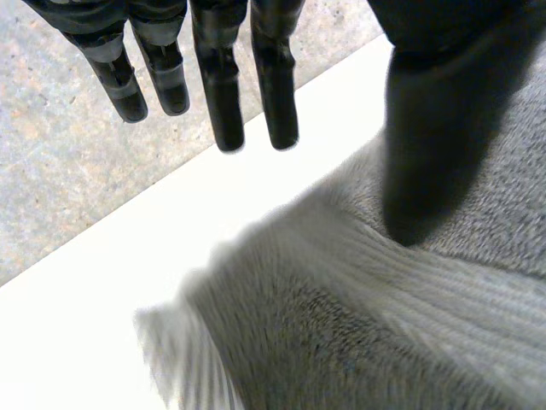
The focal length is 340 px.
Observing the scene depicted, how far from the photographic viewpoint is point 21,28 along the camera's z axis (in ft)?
1.325

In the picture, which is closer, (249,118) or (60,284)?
(60,284)

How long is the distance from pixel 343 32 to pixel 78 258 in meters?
0.578

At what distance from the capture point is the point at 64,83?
1.424ft

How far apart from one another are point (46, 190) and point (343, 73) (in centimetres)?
47.3

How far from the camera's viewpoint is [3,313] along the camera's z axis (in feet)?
1.178

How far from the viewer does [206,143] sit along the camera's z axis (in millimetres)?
538

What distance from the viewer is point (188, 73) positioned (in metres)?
0.503

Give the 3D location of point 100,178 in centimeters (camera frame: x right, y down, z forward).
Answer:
(-24.8, -4.1, 47.6)

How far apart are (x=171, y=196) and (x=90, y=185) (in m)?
0.141

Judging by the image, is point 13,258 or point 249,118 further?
point 249,118

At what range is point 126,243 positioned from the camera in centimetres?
36.5

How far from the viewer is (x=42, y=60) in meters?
0.418

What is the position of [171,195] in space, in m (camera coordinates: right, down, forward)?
(-0.131, -0.016, 0.428)

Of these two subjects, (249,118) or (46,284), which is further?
(249,118)

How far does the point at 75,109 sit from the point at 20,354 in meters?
0.311

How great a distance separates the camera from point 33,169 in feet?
1.431

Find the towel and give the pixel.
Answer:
(410,325)
